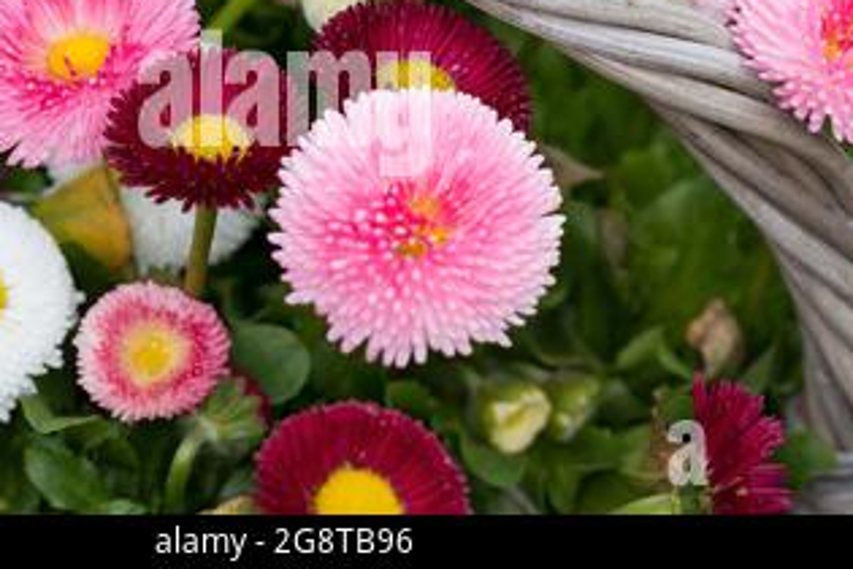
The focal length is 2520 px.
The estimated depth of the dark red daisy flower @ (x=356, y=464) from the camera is 40.5 cm.
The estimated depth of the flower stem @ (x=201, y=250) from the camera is 42.8 cm.
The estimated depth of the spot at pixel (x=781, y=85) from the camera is 40.5 cm.
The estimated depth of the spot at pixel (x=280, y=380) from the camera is 45.7 cm.
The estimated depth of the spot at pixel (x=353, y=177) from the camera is 38.0 cm.
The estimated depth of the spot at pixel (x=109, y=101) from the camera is 40.7 cm.
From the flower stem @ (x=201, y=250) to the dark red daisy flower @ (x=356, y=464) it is 4.8 cm.
